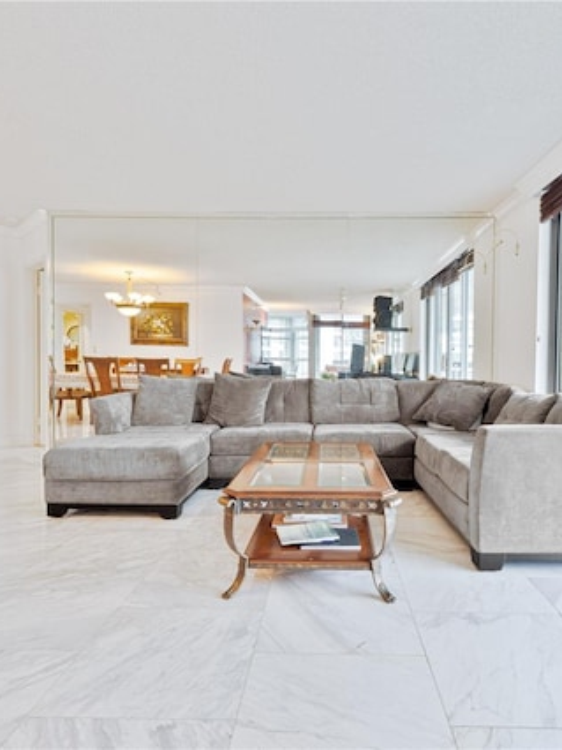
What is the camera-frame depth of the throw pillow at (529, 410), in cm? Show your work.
Edges: (493, 423), (556, 396)
Actual size across the view: about 43.1 cm
Apparent size = sqrt((556 - 493)^2 + (423 - 396)^2) = 69 px
Focal length: about 470 px
Distance from the camera = focal length * actual size / apparent size = 470 * 43.1 / 69 = 293.6 cm
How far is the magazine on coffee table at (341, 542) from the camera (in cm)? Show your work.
Edges: (301, 546), (360, 545)
Actual size across the view: about 26.5 cm
Apparent size = sqrt((360 - 301)^2 + (546 - 545)^2) = 59 px
Distance from the camera = focal length * actual size / apparent size = 470 * 26.5 / 59 = 211.1 cm
